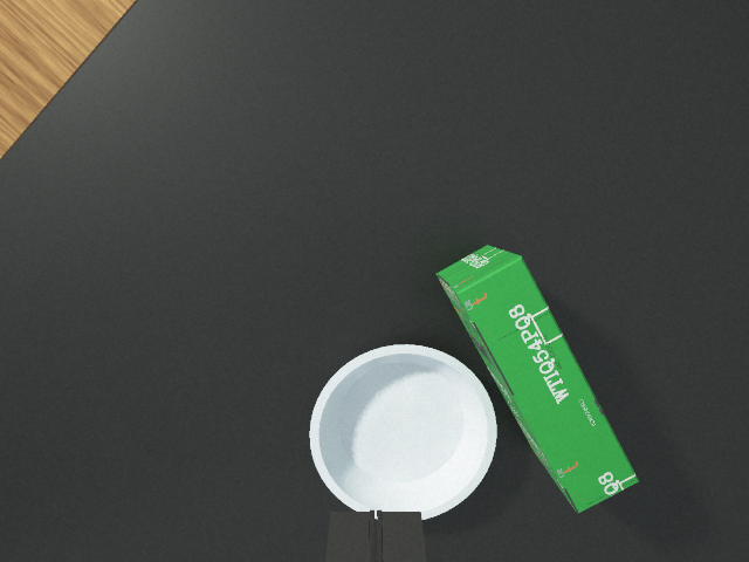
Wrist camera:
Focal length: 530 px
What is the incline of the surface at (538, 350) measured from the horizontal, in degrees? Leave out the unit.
0

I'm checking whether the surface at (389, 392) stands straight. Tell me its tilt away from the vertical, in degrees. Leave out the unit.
90

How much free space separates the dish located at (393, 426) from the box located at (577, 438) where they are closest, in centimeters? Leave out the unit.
0.6

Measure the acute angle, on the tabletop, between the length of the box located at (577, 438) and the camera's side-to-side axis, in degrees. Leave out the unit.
61

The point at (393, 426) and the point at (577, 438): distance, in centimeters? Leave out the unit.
8.2

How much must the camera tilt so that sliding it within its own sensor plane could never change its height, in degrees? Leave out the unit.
8

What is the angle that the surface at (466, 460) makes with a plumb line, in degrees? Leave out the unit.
33

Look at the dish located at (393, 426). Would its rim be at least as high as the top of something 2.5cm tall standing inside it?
Nope.

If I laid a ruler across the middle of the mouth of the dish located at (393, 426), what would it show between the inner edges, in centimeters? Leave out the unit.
7.3

